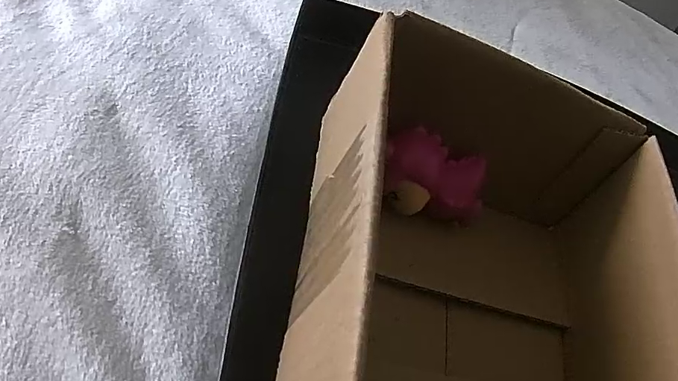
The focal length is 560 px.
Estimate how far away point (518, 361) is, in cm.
27.3
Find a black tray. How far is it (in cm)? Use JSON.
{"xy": [329, 36], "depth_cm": 36.2}
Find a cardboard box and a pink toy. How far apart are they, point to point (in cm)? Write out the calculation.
Cardboard box: at (553, 315), depth ≈ 28.9 cm
Pink toy: at (436, 184), depth ≈ 26.9 cm
Offset in the image plane ≈ 9.8 cm
Depth offset = 28.9 - 26.9 = 2.0 cm
Straight-line distance = √(offset in the image plane² + depth offset²) = √(9.8² + 2.0²) = 10.0 cm
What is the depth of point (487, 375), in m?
0.264
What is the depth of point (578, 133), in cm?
26.2
